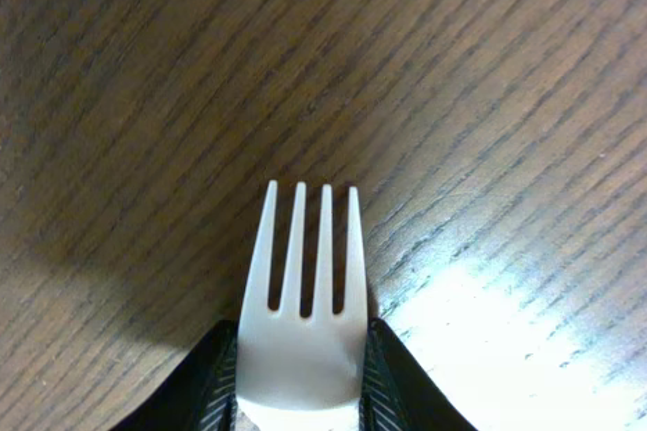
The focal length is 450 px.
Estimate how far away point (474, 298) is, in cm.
9.3
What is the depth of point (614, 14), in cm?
7.7
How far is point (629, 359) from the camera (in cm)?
9.6
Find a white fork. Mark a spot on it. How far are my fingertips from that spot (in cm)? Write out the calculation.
Where the fingertips would meet: pixel (295, 355), depth ≈ 9.5 cm
White fork: pixel (298, 363), depth ≈ 9.0 cm
Forward = object depth - fingertip depth = 9.0 - 9.5 = -0.5 cm
Right of the fingertips ≈ 0.1 cm
Down from the fingertips ≈ 0.0 cm
Distance = √(forward² + right² + down²) = √((-0.5)² + 0.1² + 0.0²) = 0.5 cm
